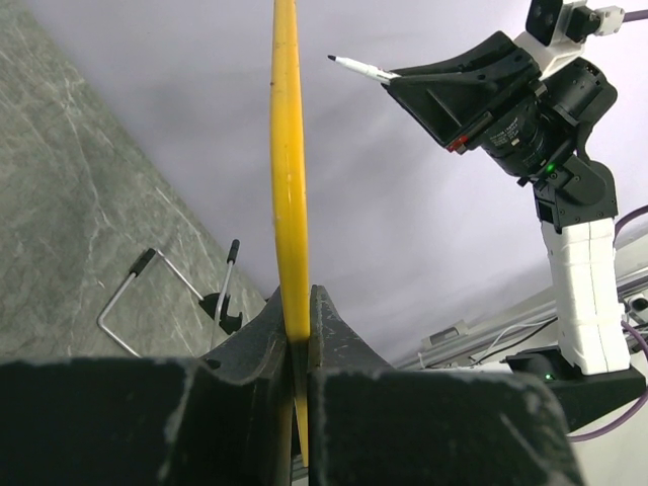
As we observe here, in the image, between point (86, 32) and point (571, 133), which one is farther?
point (86, 32)

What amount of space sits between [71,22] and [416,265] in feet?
2.27

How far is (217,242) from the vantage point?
0.74 meters

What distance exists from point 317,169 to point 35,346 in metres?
0.47

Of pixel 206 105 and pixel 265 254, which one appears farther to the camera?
pixel 265 254

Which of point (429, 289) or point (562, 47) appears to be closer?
point (562, 47)

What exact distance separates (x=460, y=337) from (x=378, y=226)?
12.92 inches

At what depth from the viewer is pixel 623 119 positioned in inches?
25.06

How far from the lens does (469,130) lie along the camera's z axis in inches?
14.28

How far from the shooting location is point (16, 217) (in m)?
0.37

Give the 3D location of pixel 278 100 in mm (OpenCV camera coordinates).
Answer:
(-9, -30, 83)

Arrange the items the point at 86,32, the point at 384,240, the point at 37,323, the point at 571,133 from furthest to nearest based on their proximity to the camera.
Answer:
the point at 384,240, the point at 86,32, the point at 571,133, the point at 37,323

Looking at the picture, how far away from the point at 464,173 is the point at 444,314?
32.2cm

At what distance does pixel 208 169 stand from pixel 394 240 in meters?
0.36

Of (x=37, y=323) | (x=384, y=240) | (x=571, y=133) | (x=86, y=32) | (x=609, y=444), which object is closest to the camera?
(x=37, y=323)

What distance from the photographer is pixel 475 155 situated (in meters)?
0.68

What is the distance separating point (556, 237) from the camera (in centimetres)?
43.3

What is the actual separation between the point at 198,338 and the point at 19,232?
242 millimetres

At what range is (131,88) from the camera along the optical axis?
599 millimetres

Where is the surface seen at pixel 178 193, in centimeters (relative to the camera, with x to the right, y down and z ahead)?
(-24.9, -9.0, 68.5)

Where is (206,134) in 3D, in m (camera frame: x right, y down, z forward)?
(-0.188, -0.180, 0.638)

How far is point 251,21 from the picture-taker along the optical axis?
22.18 inches

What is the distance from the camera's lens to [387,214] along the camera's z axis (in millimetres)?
728
